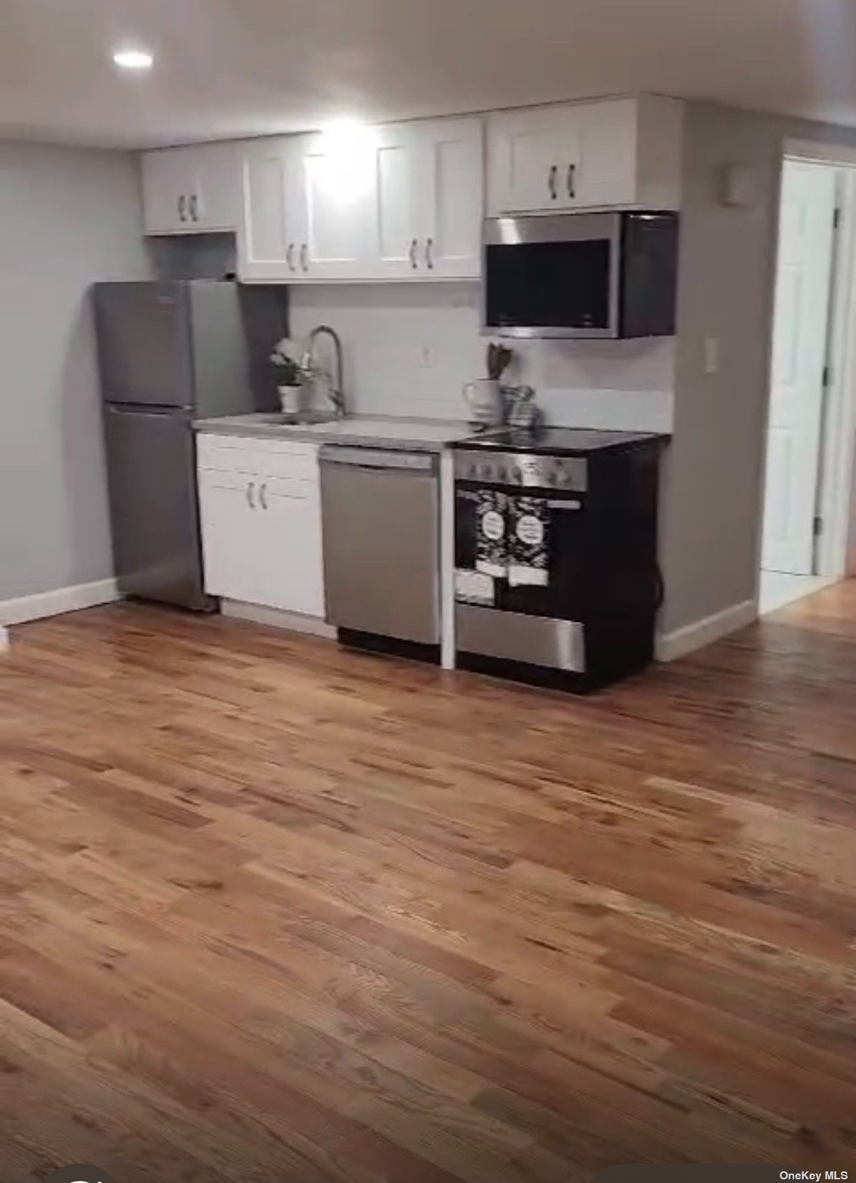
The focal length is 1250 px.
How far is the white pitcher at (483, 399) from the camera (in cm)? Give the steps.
Edge pixels: (486, 377), (486, 426)
True size: about 20.3 cm
Apparent size = 426 - 377 = 49 px
Depth = focal length * true size / apparent size = 1250 * 20.3 / 49 = 517.9 cm
